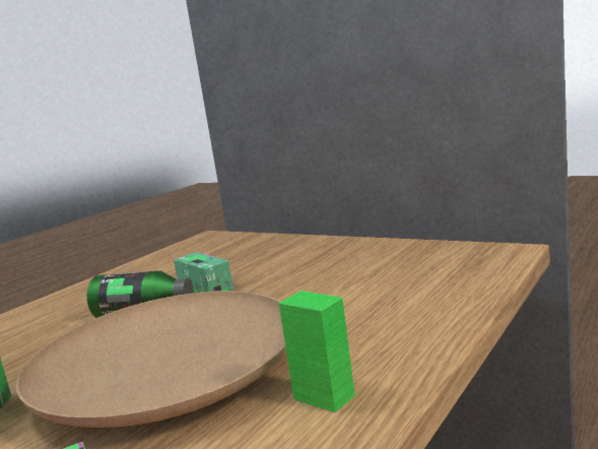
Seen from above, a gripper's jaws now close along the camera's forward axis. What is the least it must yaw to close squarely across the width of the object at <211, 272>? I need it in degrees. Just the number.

50

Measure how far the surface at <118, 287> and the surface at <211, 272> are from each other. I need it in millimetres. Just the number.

114

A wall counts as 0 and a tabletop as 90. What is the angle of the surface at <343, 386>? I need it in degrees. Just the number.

0

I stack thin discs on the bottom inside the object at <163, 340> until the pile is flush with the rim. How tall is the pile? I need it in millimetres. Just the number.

26

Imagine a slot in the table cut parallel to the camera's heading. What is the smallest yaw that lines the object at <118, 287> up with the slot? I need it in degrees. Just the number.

77

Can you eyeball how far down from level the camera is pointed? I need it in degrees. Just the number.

14

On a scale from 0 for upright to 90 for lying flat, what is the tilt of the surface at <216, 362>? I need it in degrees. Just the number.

90

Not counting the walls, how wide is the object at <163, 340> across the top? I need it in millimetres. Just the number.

249

